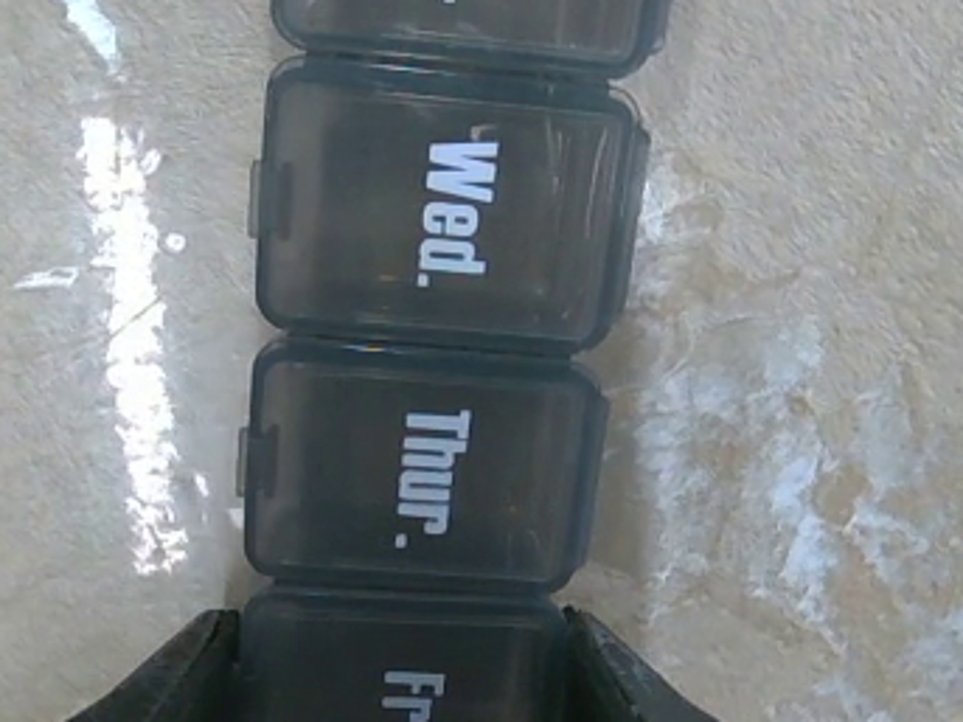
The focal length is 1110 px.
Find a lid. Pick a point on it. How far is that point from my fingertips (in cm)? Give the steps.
Where the fingertips would meet: pixel (402, 636), depth ≈ 14.9 cm
Lid: pixel (450, 206), depth ≈ 11.4 cm
Ahead = object depth - fingertip depth = 11.4 - 14.9 = -3.5 cm
Right of the fingertips ≈ 0.5 cm
Down from the fingertips ≈ -4.8 cm
Straight-line distance = √(ahead² + right² + down²) = √((-3.5)² + 0.5² + (-4.8)²) = 6.0 cm
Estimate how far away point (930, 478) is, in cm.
14.7
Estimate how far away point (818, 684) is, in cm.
15.7
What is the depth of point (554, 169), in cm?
11.3
